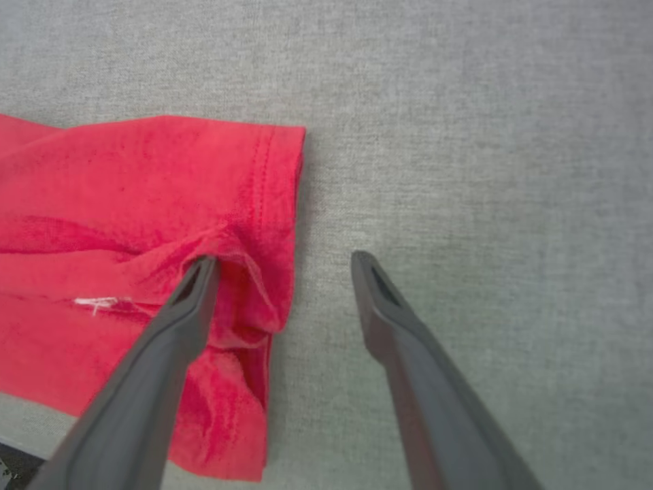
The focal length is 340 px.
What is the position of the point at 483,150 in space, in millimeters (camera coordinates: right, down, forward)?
(56, -34, 127)

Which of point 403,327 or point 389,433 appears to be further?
point 389,433

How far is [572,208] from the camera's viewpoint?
0.123 meters

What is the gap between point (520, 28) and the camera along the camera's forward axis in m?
0.129

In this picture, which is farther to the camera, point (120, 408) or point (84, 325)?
point (84, 325)

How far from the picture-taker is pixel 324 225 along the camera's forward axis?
0.426ft

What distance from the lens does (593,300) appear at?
12.1cm

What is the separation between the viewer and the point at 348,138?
13.1 centimetres

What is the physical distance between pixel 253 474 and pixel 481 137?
6.06 inches

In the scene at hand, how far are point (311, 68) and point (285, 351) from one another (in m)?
0.115

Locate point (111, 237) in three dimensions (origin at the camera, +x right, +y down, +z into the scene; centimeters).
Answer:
(-9.3, -0.3, 13.2)

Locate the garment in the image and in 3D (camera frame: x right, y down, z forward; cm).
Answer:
(52, 204), at (-12.2, -1.8, 13.2)

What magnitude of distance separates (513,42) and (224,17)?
0.388ft

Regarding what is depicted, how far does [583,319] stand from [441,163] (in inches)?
2.81

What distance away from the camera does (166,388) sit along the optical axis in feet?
0.210

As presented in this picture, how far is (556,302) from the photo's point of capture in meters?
0.122

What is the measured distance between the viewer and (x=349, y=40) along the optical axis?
0.134m

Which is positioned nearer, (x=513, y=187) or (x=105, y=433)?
(x=105, y=433)
